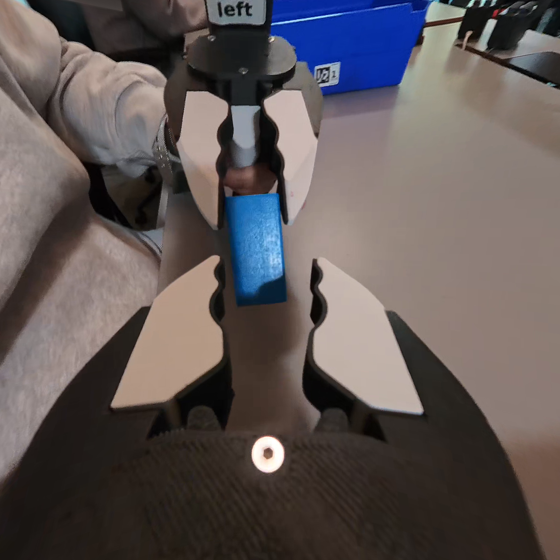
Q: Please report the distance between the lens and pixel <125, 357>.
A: 73 mm
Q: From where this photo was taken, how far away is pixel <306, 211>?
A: 278 mm
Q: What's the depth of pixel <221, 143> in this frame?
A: 156 mm
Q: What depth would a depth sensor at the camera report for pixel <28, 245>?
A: 175 mm
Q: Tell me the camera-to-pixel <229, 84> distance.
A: 166 mm
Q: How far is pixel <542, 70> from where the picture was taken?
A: 448 mm
